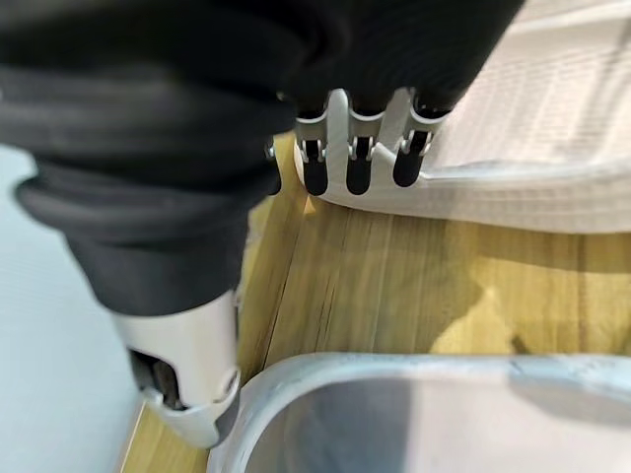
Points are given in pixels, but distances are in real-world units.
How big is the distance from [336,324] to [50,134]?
0.216 meters

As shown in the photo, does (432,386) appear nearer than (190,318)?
No

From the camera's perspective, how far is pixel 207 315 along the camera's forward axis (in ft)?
0.213

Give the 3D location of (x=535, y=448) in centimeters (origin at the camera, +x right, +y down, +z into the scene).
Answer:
(10.7, 9.1, 14.0)

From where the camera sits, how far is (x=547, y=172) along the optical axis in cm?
14.6

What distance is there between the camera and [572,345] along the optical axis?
0.152 meters

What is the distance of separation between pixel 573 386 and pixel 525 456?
0.039 meters

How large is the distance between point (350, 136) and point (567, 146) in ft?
0.383

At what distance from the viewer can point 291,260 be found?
0.832 ft

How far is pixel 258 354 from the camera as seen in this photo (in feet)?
0.734

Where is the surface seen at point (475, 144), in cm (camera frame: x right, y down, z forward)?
(10.9, -6.7, 19.4)

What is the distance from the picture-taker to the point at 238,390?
8.5cm

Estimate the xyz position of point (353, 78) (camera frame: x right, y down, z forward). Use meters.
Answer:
(0.012, -0.039, 0.070)

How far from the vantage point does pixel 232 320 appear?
7.6 centimetres

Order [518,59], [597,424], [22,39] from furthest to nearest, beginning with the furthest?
[518,59], [597,424], [22,39]

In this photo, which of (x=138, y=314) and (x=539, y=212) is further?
(x=539, y=212)

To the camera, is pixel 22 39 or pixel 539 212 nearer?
pixel 22 39

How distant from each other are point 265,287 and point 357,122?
0.138m

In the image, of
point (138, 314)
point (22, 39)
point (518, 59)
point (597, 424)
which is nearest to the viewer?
point (22, 39)

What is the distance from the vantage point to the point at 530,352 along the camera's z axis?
0.160m

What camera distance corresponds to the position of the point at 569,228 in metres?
0.151

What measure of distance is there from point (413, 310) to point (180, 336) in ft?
0.586

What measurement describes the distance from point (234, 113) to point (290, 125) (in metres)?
0.020
